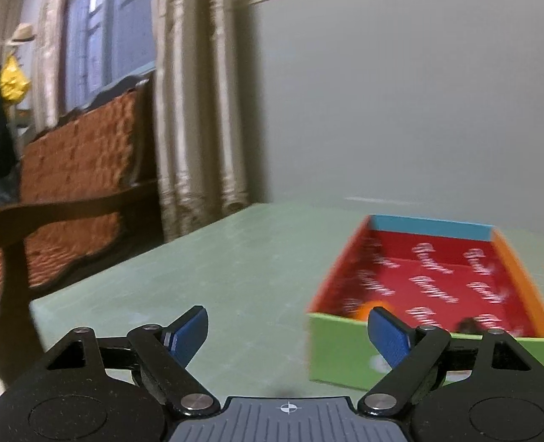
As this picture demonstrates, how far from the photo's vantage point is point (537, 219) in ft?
1.471

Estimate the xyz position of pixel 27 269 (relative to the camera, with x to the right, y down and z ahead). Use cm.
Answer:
(-52.5, 9.5, 51.4)

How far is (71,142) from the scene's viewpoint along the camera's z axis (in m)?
1.062

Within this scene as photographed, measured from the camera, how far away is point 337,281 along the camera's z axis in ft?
0.805

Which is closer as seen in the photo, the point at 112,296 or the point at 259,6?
the point at 112,296

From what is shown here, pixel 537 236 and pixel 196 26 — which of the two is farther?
pixel 196 26

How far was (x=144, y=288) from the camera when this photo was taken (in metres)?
0.347

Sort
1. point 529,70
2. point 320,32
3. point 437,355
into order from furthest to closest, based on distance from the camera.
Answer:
point 320,32
point 529,70
point 437,355

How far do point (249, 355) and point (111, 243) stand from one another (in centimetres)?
67.7

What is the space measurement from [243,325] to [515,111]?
594mm

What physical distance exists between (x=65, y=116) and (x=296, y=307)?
4.944ft

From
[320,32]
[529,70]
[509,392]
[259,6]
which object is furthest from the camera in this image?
[259,6]

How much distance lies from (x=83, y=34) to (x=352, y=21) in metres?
1.863

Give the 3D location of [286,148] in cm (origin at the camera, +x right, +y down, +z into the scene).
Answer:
(3.2, -17.2, 73.0)

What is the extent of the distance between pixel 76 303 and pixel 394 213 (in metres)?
0.593

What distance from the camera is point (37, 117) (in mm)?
1534

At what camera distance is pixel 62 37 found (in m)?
1.383

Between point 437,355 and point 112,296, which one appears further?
point 112,296

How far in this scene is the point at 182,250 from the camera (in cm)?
46.1

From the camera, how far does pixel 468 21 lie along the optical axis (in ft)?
1.415

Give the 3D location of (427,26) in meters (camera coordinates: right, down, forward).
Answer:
(0.305, -0.396, 0.483)

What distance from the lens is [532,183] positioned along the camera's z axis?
444 millimetres

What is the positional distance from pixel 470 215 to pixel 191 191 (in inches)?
23.98
